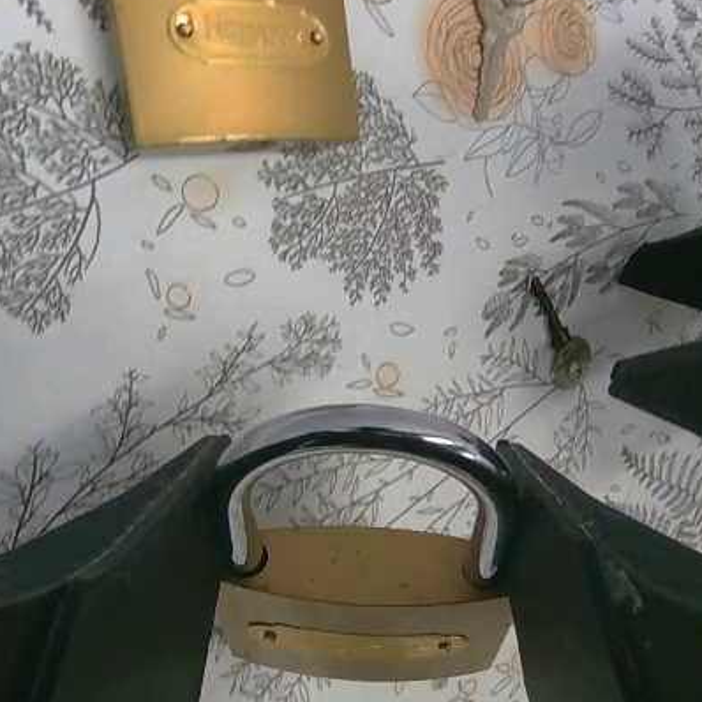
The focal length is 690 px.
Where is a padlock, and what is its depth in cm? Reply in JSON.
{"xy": [358, 604], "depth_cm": 13.6}
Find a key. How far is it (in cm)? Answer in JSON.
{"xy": [570, 358], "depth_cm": 23.9}
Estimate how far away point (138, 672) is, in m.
0.087
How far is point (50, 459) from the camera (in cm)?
15.5
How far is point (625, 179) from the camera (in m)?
0.248
